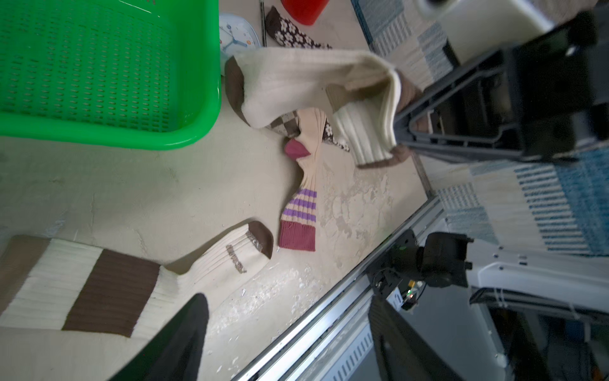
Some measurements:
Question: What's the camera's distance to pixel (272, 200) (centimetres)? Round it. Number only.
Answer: 36

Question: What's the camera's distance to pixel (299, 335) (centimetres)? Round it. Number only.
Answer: 34

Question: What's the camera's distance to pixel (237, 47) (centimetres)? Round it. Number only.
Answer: 35

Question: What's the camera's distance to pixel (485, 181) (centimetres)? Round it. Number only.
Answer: 57

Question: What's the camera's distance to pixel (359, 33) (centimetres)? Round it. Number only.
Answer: 64

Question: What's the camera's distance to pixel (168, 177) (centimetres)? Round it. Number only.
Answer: 28

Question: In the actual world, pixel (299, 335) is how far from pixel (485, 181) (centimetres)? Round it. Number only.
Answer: 60

